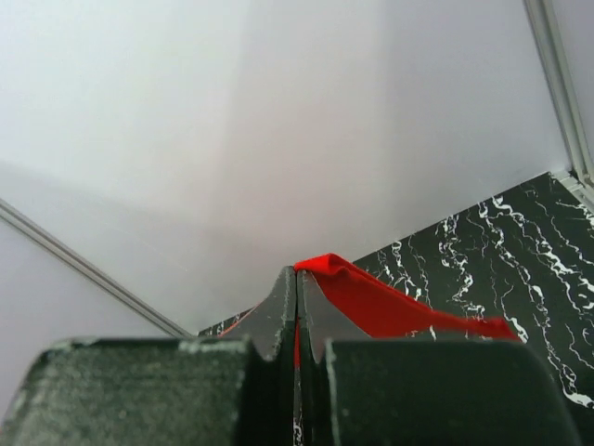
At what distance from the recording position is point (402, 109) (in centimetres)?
72.9

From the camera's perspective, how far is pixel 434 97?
2.334 ft

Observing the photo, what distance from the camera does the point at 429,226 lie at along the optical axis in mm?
909

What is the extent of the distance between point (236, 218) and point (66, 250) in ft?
1.614

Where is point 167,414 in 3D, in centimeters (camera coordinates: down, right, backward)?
(1.6, -1.1, -3.0)

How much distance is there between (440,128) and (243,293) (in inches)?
27.49

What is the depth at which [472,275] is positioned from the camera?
73.8cm

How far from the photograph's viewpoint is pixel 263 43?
658 mm

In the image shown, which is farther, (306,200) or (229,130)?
(306,200)

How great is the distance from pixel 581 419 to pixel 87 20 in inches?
39.15

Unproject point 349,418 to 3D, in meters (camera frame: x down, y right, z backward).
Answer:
(0.016, 0.004, -0.031)

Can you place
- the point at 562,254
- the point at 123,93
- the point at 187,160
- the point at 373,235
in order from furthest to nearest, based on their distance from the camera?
the point at 373,235 → the point at 187,160 → the point at 123,93 → the point at 562,254

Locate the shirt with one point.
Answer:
(390, 301)

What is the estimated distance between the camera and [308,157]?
801 mm

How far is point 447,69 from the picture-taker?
26.71 inches

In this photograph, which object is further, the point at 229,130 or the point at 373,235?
the point at 373,235

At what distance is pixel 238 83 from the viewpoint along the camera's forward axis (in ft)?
2.310

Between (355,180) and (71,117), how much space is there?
0.622 m

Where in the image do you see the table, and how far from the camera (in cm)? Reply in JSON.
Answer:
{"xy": [520, 242], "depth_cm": 72.5}
